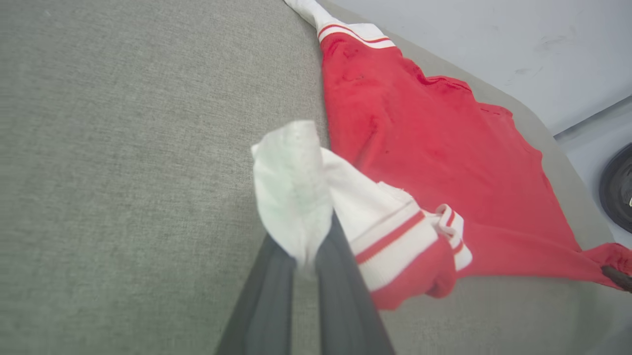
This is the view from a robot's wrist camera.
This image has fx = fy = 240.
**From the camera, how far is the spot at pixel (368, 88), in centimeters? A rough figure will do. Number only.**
23

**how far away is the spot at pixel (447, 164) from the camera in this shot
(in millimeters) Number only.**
259

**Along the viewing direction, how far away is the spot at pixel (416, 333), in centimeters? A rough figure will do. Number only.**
17

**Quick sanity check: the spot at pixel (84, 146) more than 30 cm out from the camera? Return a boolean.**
false

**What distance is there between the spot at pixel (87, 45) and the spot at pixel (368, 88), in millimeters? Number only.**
218

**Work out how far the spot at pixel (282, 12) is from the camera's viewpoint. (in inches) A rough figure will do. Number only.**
11

